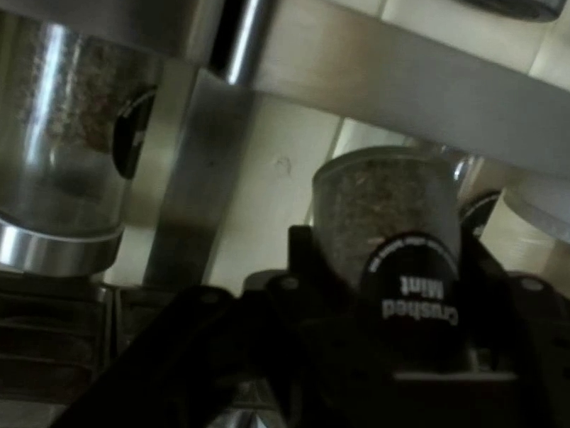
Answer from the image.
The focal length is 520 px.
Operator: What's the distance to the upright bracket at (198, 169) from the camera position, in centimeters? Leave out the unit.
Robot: 20.7
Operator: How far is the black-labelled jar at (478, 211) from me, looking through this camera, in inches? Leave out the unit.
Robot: 7.9
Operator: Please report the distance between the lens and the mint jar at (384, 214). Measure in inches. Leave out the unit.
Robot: 5.6
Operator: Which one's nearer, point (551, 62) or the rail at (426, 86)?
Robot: rail at (426, 86)
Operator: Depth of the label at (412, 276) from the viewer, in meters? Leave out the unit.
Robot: 0.133
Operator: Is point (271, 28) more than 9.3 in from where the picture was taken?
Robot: No
